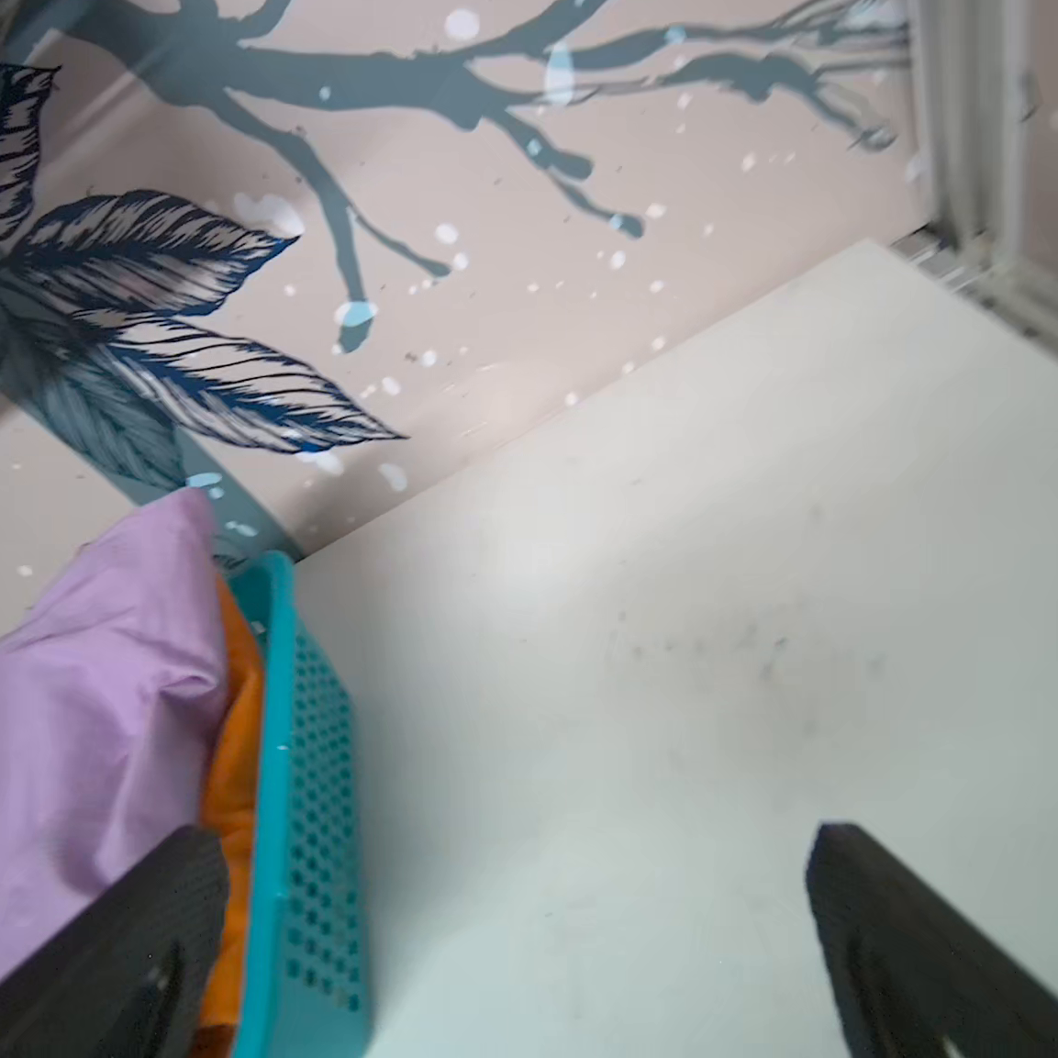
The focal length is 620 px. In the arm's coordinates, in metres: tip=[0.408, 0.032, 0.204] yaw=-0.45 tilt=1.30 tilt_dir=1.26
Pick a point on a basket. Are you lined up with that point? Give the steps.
Basket: pixel (303, 1006)
Going straight down, the gripper lands at: (759, 1046)
Offset right in the picture ~ -0.156 m
Offset up in the picture ~ 0.011 m
Picture right, in the arm's axes = (cos(yaw), sin(yaw)) = (cos(-0.45), sin(-0.45)) = (0.900, -0.435)
Picture up, in the arm's axes = (-sin(yaw), cos(yaw)) = (0.435, 0.900)
Move = offset right * picture right + offset up * picture up = -0.156 * (0.900, -0.435) + 0.011 * (0.435, 0.900) = (-0.136, 0.078) m
Goal = tip + move = (0.408, 0.032) + (-0.136, 0.078) = (0.272, 0.110) m
Distance to move = sqrt((-0.136)**2 + 0.078**2) = 0.157 m
Lined up (within 0.02 m)? 0.157 >= 0.02, so no
